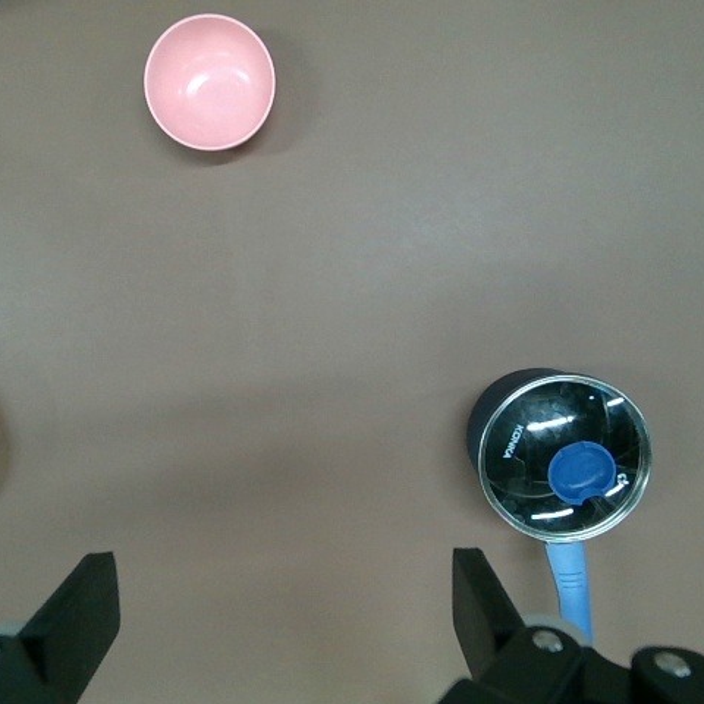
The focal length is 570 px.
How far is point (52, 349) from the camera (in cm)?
67.1
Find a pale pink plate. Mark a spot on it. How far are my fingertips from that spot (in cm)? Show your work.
Where the fingertips would meet: at (286, 560), depth ≈ 16.4 cm
Pale pink plate: at (210, 66), depth ≈ 62.0 cm
Forward = object depth - fingertip depth = 62.0 - 16.4 = 45.6 cm
Right of the fingertips ≈ -11.3 cm
Down from the fingertips ≈ -37.6 cm
Straight-line distance = sqrt(forward^2 + right^2 + down^2) = sqrt(45.6^2 + (-11.3)^2 + (-37.6)^2) = 60.2 cm
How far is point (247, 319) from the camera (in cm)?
65.4
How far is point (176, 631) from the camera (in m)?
0.696
